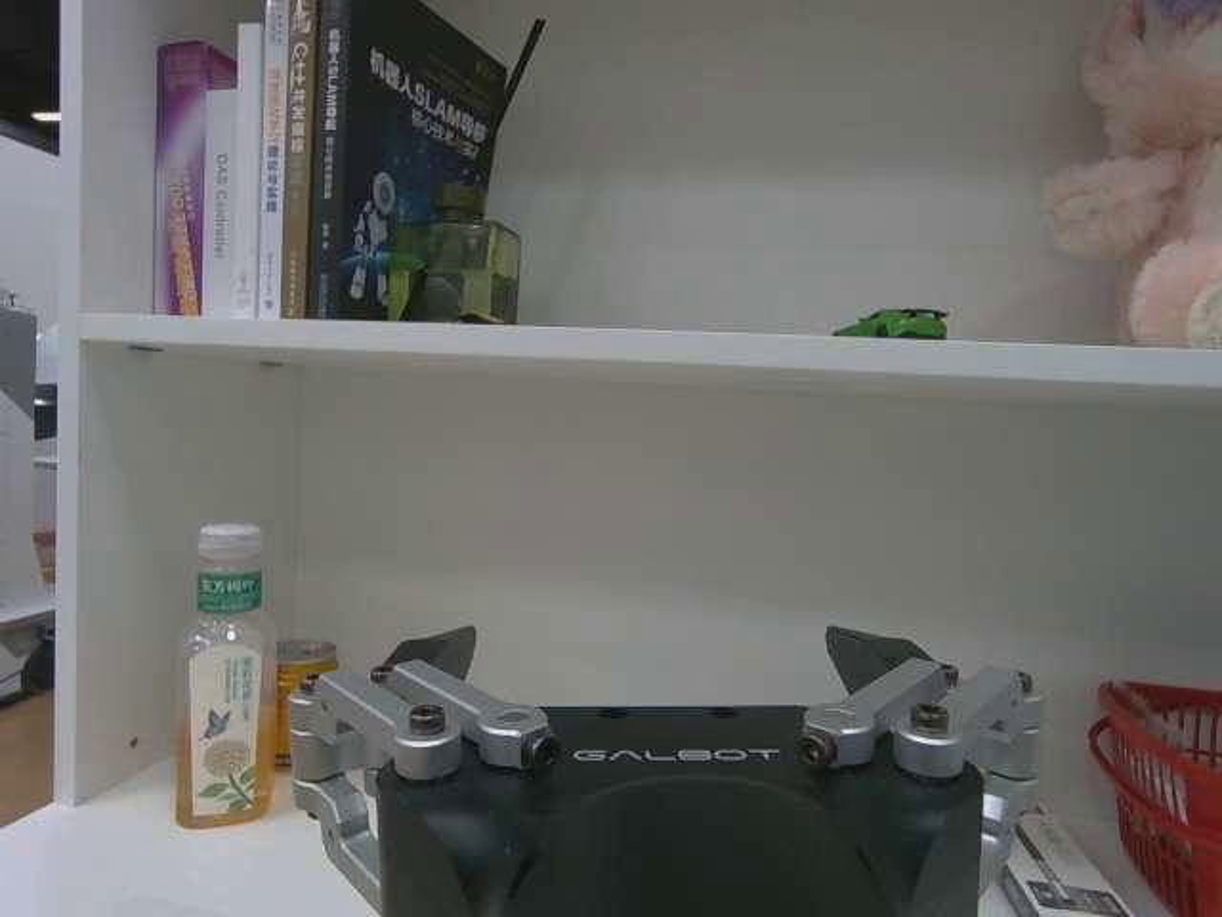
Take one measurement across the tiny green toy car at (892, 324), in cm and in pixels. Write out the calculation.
Actual span ≈ 5.4 cm
Edges: (850, 324), (946, 324)
Apparent span = 946 − 850 = 96 px
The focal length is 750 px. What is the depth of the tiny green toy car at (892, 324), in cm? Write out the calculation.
Distance = focal length × actual span / apparent span = 750 × 5.4 / 96 = 42.2 cm
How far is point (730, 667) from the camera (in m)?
0.65
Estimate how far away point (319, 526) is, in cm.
73.5
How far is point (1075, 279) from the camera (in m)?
0.57
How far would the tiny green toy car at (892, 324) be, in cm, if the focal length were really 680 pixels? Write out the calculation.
Distance = focal length × actual span / apparent span = 680 × 5.4 / 96 = 38.3 cm
